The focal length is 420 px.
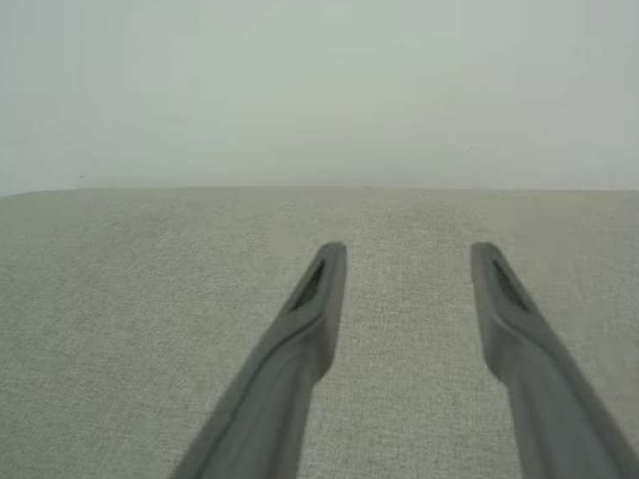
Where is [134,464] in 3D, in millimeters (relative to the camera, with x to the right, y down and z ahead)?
(-106, 132, 265)

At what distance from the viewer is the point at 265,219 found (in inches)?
18.64

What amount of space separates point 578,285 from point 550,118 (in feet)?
1.156

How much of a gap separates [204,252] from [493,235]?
0.917ft

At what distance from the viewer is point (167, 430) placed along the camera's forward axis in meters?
0.276

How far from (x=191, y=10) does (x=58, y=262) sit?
398 millimetres

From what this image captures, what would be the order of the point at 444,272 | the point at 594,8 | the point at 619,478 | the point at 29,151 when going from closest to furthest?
the point at 619,478, the point at 444,272, the point at 594,8, the point at 29,151

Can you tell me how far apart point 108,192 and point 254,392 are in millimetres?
639

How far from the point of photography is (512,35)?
506 mm

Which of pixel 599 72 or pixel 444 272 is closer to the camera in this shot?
pixel 444 272

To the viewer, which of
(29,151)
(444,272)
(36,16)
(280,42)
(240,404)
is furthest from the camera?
(29,151)

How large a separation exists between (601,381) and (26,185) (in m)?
1.086

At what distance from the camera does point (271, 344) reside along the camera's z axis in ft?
0.280

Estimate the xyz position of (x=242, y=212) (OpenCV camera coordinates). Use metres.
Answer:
(-0.085, -0.032, 0.499)

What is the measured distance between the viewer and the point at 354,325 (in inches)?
12.16

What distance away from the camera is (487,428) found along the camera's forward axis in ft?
0.745

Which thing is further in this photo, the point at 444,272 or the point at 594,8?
the point at 594,8

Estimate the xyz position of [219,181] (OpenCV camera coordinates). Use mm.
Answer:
(-175, -106, 795)

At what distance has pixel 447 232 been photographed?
390 mm

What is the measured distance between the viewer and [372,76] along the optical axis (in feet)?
1.961

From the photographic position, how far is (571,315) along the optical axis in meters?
0.276

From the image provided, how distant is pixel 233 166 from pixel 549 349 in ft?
2.421

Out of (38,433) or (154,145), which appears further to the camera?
(154,145)
